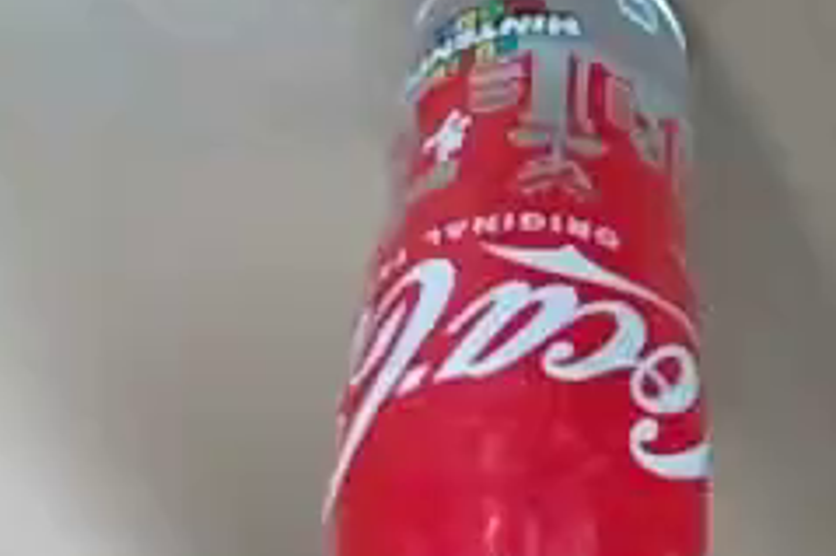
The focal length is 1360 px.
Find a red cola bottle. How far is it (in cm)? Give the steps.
Location: (522, 442)
Edge pixels: (334, 552), (704, 552)
Size in pixels = 704 − 334 = 370 px
Actual size ≈ 4.6 cm
Depth = focal length × actual size ÷ size in pixels = 1360 × 4.6 ÷ 370 = 16.9 cm
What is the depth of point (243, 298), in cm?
31.0
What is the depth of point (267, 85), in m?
0.269
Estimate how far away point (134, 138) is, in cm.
27.9
